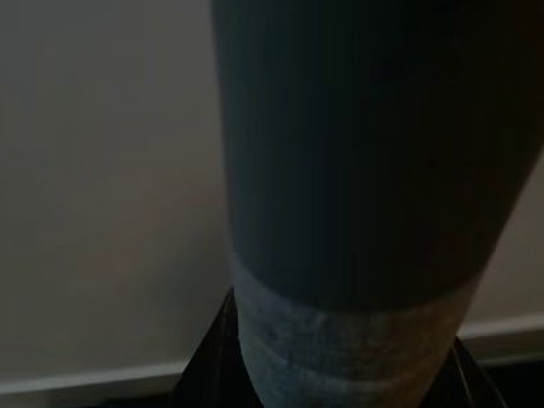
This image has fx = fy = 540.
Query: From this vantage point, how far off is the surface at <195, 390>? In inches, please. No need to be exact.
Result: about 3 inches
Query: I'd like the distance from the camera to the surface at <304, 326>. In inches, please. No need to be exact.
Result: about 2 inches
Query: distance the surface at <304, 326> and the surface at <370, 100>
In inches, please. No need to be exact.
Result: about 1 inch
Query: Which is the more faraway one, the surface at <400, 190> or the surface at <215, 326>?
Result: the surface at <215, 326>
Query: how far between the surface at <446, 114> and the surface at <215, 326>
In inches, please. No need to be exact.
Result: about 2 inches
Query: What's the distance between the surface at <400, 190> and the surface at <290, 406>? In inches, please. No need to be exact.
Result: about 1 inch
